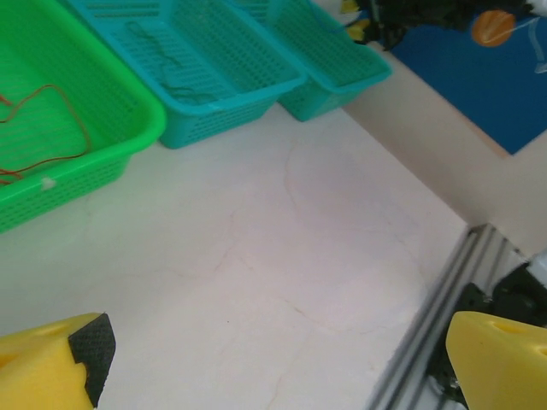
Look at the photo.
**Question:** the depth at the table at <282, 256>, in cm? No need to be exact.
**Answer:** 43 cm.

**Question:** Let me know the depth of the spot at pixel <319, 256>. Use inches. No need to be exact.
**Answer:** 18 in.

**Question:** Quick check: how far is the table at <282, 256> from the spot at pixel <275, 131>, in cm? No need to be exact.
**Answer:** 25 cm.

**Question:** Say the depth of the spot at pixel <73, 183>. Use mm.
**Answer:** 318 mm.

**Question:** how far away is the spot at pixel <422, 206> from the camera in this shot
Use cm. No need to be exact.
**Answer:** 63 cm.

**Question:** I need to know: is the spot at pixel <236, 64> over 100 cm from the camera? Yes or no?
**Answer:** No.

